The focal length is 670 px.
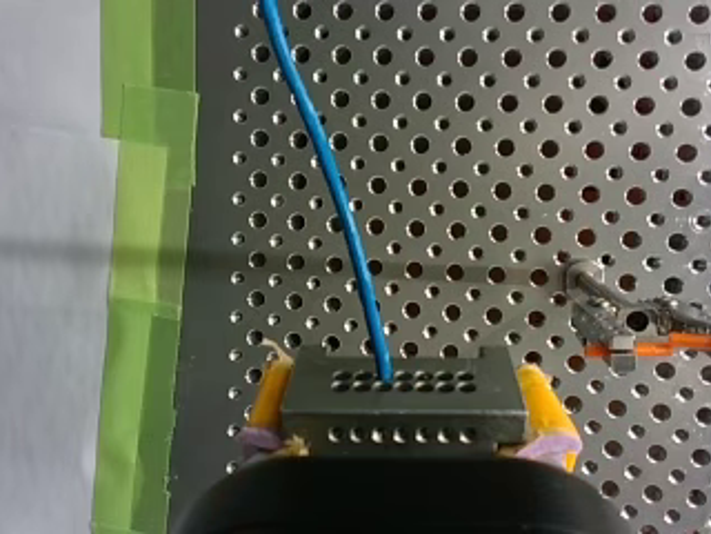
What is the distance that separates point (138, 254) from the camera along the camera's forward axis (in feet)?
1.165

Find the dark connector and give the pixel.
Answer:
[405,419]

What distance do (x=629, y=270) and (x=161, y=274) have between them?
233 millimetres

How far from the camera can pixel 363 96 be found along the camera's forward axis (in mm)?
324

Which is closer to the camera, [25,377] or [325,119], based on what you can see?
[325,119]

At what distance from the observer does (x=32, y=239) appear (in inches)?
14.69

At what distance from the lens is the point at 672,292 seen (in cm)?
30.8

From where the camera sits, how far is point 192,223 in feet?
1.141

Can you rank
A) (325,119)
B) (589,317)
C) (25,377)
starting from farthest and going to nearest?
(25,377) → (325,119) → (589,317)

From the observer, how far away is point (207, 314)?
0.350 meters

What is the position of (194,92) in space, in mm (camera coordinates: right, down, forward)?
(-80, -87, 342)

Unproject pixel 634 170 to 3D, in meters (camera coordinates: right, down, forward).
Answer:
(0.127, -0.044, 0.301)

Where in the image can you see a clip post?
(632,325)

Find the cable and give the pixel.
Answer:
(334,194)

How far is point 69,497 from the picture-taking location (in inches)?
14.89

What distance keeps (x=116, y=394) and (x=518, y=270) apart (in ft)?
0.725

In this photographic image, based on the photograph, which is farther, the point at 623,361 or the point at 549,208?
the point at 549,208

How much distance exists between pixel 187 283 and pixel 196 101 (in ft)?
0.301

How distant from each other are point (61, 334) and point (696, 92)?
0.341 m

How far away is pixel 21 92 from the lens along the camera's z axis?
365 millimetres

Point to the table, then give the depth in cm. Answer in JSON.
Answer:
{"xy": [698, 134], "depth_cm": 29.4}
